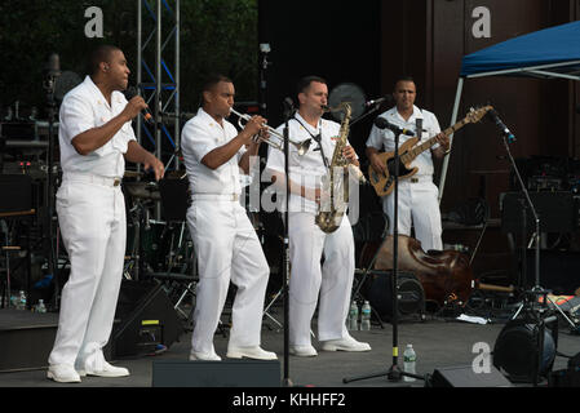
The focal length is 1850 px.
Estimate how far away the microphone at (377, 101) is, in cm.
1255.0
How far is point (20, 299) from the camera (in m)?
17.368
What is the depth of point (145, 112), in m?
12.279
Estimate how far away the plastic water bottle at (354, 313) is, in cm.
1637.7
